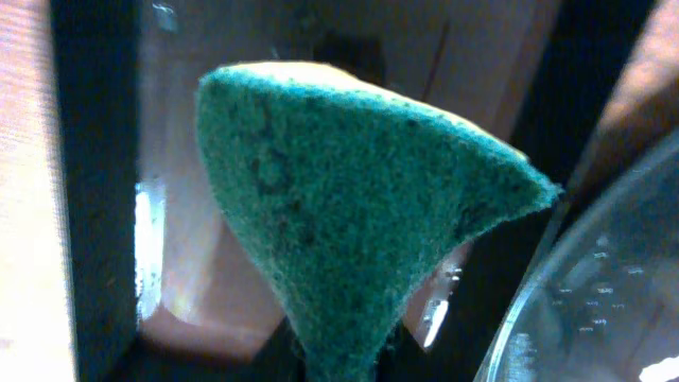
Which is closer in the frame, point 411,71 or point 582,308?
point 411,71

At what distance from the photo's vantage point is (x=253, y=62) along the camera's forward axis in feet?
0.48

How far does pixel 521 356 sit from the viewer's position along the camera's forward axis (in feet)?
0.67

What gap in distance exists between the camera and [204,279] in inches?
7.44

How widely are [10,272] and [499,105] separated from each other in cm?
26.8

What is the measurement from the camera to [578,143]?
0.525 feet

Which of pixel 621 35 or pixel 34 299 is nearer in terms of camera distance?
pixel 621 35

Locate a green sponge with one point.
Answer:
(350, 202)

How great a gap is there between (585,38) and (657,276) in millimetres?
134

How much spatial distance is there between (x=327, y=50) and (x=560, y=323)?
0.638 ft

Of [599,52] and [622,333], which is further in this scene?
[622,333]

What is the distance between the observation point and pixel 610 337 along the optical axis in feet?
0.65

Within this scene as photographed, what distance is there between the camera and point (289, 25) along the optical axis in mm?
143

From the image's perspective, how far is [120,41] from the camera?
0.457 ft

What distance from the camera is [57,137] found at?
16.0cm

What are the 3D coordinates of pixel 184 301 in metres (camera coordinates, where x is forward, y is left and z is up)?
(0.194, 0.090, -0.063)

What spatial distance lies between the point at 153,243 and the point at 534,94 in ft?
0.65

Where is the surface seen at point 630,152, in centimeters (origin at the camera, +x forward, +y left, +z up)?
(16.2, -13.7, 1.8)
